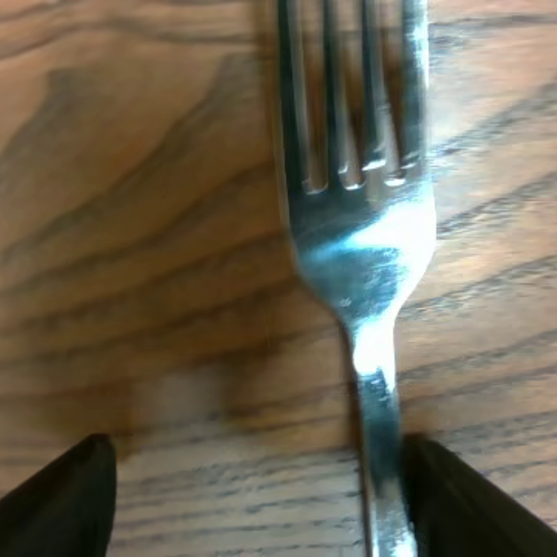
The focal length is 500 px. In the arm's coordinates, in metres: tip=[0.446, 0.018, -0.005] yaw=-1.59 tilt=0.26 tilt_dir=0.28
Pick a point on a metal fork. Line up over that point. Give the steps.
Metal fork: pixel (362, 217)
Spot straight below the gripper: (263, 447)
Gap right in the picture ~ 0.016 m
Gap up in the picture ~ 0.046 m
Picture right, in the arm's axes = (cos(yaw), sin(yaw)) = (cos(-1.59), sin(-1.59)) = (-0.019, -1.000)
Picture up, in the arm's axes = (-sin(yaw), cos(yaw)) = (1.000, -0.019)
Move = gap right * picture right + gap up * picture up = 0.016 * (-0.019, -1.000) + 0.046 * (1.000, -0.019) = (0.046, -0.017) m
New position = tip + move = (0.446, 0.018) + (0.046, -0.017) = (0.492, 0.001) m
Distance to move = sqrt(0.046**2 + (-0.017)**2) = 0.049 m
Lined up before the move (within 0.02 m)? 0.049 >= 0.02, so no
